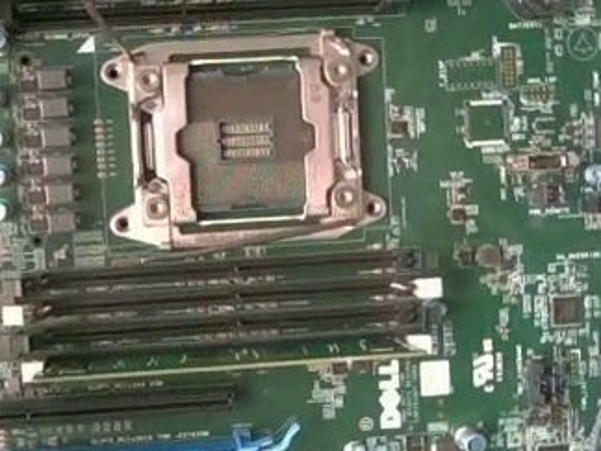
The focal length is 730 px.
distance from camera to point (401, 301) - 0.280 metres.
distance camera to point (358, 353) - 0.279 metres.
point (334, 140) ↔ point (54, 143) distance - 0.103 metres.
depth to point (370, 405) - 0.285 metres.
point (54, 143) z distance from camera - 0.255 metres.
